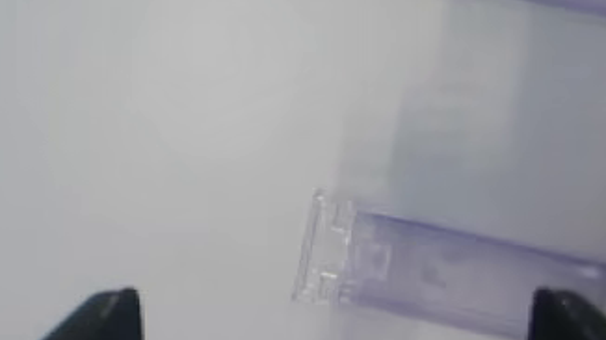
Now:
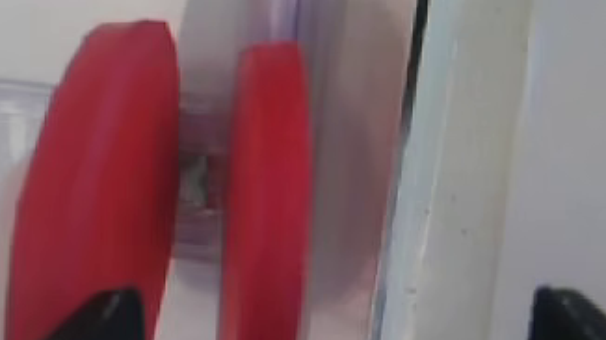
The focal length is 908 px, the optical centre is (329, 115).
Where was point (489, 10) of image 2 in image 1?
out of view
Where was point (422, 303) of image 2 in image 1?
out of view
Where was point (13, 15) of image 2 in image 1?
out of view
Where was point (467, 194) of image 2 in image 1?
out of view
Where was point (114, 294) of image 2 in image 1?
on the gripper
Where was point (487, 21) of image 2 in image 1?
out of view
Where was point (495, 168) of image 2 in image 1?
out of view
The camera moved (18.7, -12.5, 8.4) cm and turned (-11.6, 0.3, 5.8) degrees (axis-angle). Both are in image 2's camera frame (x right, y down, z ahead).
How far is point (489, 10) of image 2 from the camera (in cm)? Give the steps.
Match in image 1: out of view, so can't triangulate
Depth ≈ 19.2 cm
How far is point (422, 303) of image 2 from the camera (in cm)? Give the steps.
Match in image 1: out of view, so can't triangulate
Depth ≈ 21.3 cm
